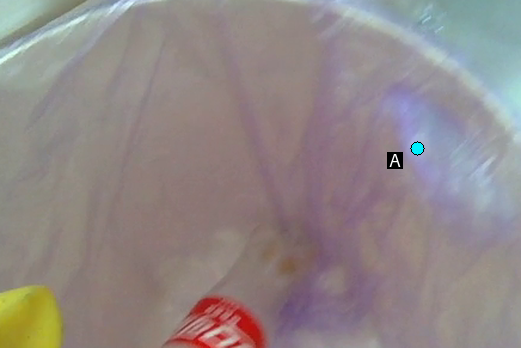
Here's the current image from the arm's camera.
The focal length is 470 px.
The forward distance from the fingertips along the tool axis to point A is 13.1 centimeters.
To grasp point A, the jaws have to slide right.
